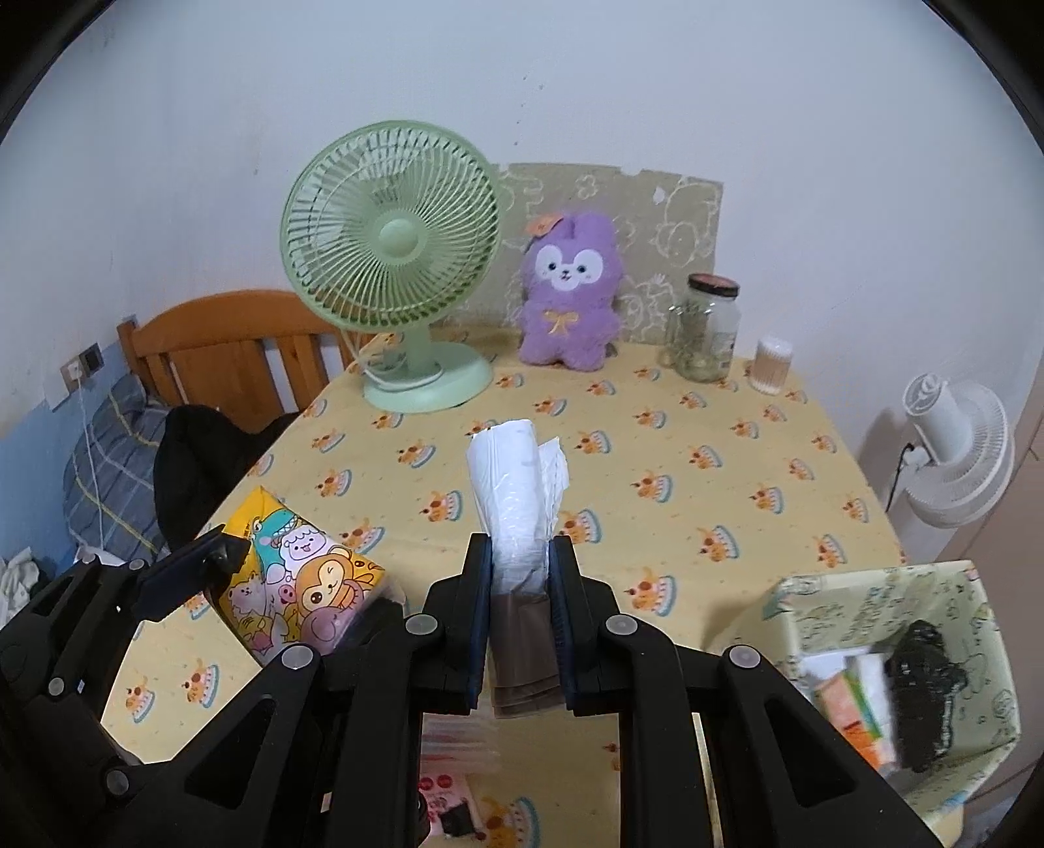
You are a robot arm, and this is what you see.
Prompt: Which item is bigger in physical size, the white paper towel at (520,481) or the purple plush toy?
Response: purple plush toy

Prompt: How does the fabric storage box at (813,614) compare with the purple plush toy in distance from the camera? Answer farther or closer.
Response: closer

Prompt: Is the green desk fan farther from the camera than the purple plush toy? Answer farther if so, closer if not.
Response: closer

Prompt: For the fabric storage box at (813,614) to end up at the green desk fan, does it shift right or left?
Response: left

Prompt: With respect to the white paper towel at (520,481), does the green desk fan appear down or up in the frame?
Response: up

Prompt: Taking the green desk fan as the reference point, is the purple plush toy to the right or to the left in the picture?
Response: right

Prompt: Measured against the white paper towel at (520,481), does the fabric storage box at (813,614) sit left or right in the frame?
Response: right

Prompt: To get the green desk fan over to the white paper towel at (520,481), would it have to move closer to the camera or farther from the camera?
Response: closer

